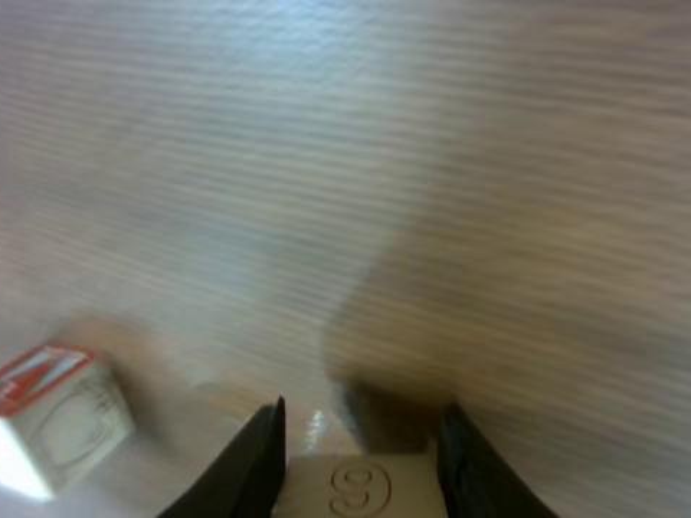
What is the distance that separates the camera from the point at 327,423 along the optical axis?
4.61 inches

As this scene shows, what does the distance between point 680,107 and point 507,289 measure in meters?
0.04

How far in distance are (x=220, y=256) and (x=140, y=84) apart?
0.04 meters

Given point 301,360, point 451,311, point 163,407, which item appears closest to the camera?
point 451,311

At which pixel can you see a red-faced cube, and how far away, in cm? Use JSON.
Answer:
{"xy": [39, 417], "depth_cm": 13.3}

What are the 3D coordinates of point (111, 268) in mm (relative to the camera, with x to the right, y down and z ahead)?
(-62, 3, 127)

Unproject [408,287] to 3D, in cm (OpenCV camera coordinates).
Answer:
(1.2, 0.5, 9.0)

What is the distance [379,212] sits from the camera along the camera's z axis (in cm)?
8.6

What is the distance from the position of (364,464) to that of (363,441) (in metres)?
0.03

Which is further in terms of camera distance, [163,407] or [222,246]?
[163,407]

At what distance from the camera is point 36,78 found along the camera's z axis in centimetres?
10.8

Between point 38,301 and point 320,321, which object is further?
point 38,301

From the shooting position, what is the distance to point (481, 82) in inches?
2.73

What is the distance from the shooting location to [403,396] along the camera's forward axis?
4.05 inches

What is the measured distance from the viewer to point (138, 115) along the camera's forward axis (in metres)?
0.10

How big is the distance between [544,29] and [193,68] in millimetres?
62

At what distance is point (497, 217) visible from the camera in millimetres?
77

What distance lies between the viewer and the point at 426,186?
0.262 ft
